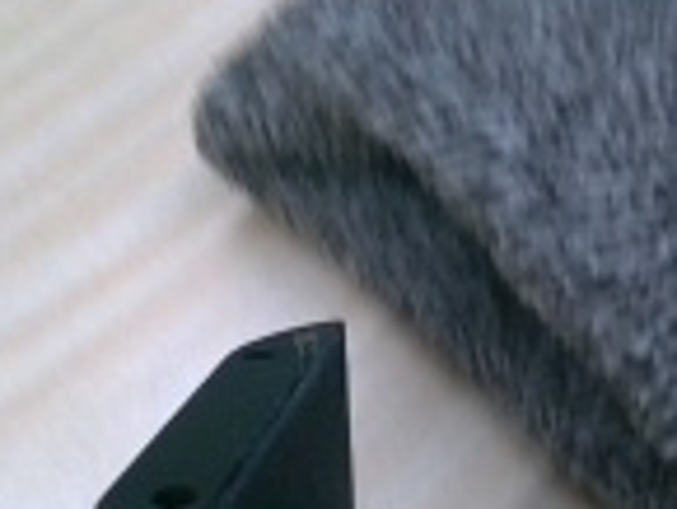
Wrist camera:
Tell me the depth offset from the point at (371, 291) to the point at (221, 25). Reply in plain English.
Seen from the camera, the point at (221, 25) lies further off than the point at (371, 291) by about 0.032 metres.
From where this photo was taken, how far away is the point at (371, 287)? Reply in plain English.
The point at (371, 287) sits 0.144 metres from the camera.
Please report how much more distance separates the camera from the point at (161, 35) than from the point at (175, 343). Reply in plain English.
Relative to the point at (175, 343), the point at (161, 35) is further back by 0.032 metres.
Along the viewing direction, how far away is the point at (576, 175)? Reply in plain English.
From where the picture was taken, the point at (576, 175) is about 0.129 metres away.
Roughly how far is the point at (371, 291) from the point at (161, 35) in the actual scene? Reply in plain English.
Measured point to point, the point at (371, 291) and the point at (161, 35) are 0.062 metres apart.
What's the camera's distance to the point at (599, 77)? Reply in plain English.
From where the picture was taken, the point at (599, 77) is about 0.137 metres away.
